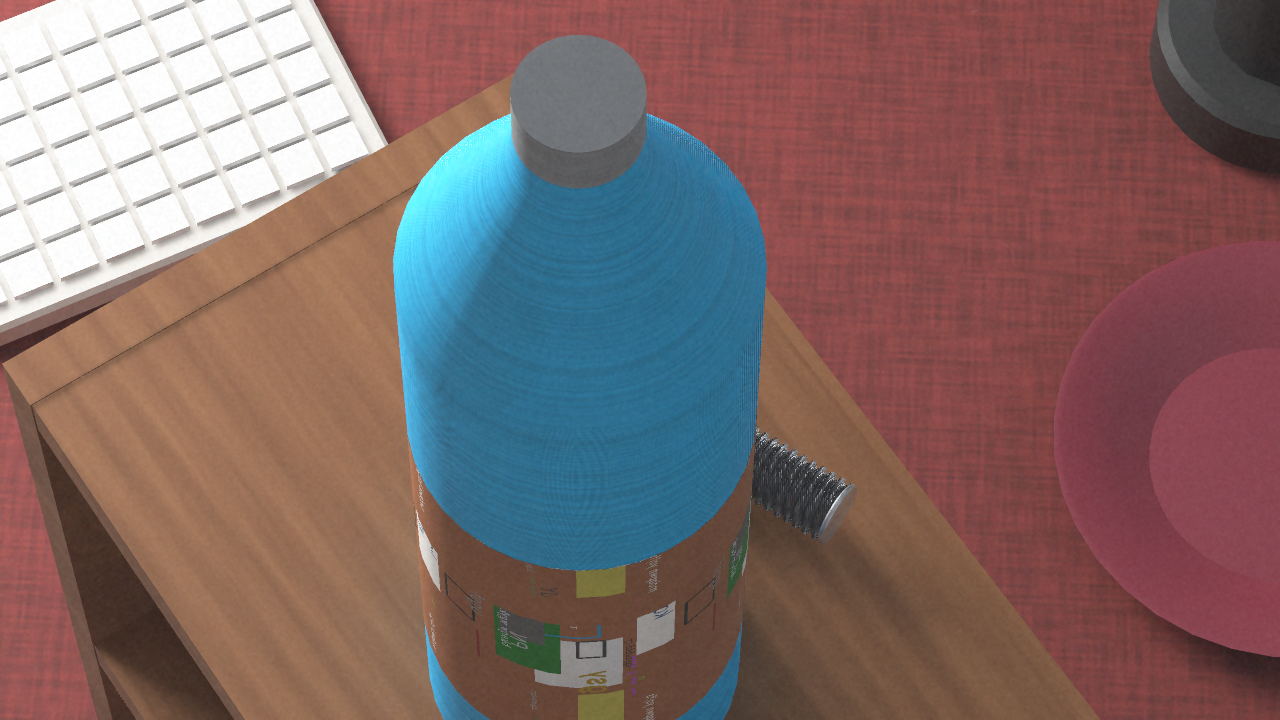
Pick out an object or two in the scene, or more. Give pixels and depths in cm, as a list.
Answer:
- bottle [581,402]: 100.2 cm

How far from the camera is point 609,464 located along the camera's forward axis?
102.3 cm

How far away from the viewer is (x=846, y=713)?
1.226 metres

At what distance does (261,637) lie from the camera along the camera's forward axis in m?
1.235

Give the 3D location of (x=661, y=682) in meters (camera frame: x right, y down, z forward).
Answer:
(0.006, 0.085, 1.151)

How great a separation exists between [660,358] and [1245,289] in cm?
72.4

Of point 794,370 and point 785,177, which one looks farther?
point 785,177

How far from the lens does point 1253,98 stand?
1702 millimetres

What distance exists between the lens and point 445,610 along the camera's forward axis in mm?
1142

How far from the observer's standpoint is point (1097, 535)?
1.632 metres

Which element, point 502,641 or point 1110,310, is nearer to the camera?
point 502,641

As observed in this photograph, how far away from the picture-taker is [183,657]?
142.1cm

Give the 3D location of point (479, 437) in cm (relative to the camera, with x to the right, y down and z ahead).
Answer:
(-3.8, 1.8, 102.5)

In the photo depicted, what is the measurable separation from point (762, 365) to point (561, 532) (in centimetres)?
23.0

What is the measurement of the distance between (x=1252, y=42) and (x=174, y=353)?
56.8 centimetres

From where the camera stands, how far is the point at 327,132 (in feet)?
5.618

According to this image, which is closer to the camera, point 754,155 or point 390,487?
point 390,487

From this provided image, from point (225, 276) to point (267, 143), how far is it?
0.427 meters
